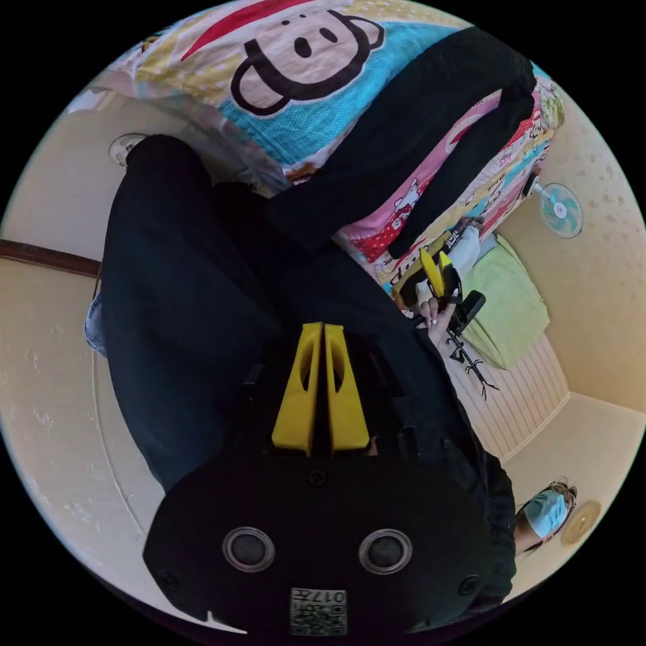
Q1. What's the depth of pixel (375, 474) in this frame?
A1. About 0.05 m

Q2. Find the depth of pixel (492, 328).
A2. About 1.23 m

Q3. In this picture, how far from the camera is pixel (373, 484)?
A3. About 0.04 m

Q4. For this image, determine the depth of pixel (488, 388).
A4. About 1.37 m

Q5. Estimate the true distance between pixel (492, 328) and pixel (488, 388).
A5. About 0.62 m

